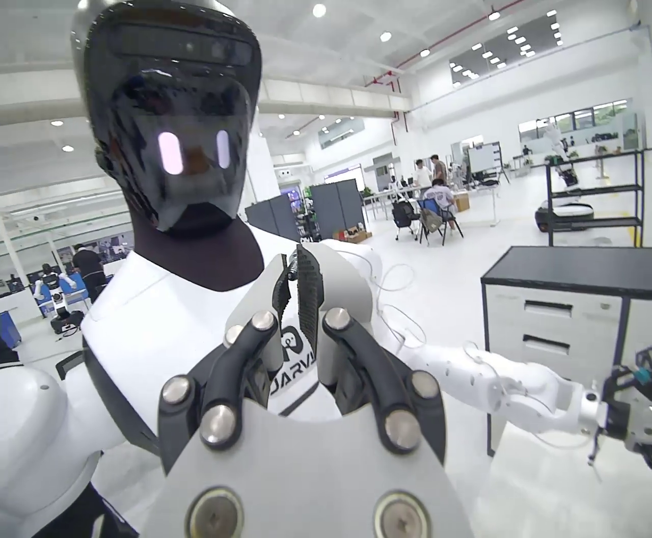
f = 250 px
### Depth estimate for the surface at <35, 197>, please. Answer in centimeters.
Maybe 473.1 cm.

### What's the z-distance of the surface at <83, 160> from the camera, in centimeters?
About 499.6 cm from the camera.

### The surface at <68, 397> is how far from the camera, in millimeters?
The camera is 223 mm from the surface at <68, 397>.

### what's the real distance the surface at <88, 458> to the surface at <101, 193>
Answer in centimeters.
approx 682.9 cm

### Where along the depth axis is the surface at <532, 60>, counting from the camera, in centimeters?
441.1 cm.

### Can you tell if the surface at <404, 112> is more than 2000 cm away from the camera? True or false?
False.

